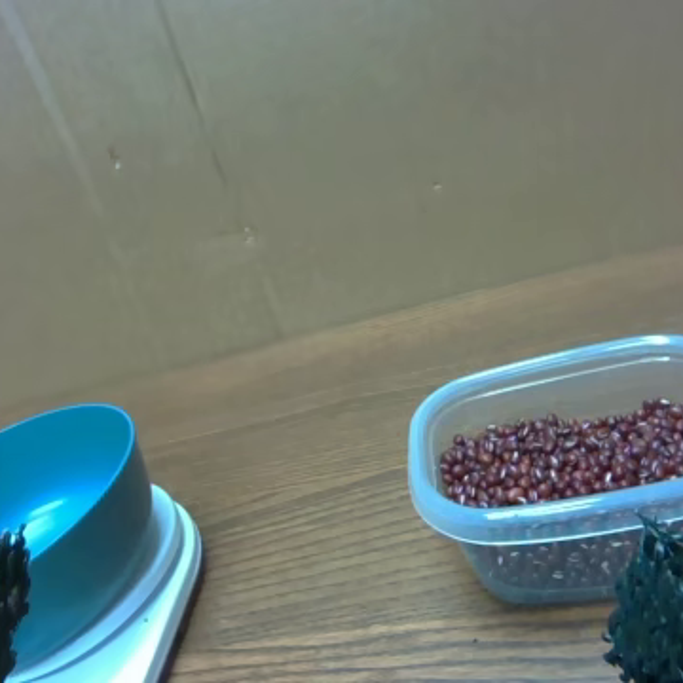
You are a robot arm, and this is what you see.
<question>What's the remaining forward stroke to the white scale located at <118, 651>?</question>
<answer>Roughly 0.145 m ahead of the tips.</answer>
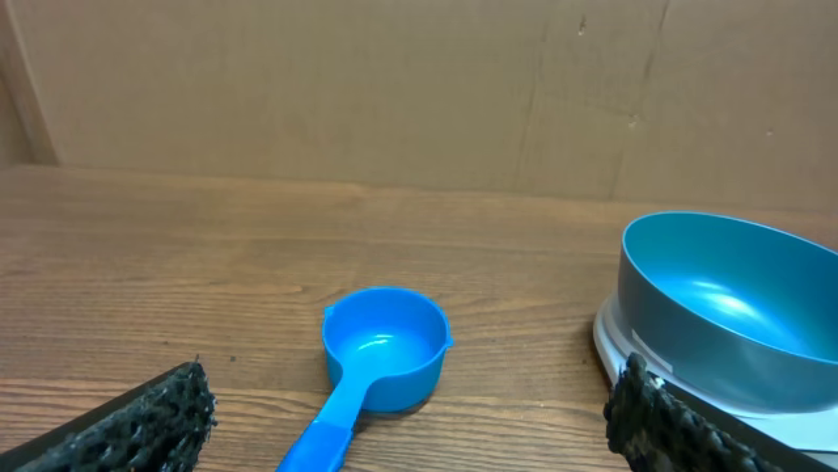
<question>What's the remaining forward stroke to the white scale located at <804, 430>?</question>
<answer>Roughly 0.118 m ahead of the tips.</answer>
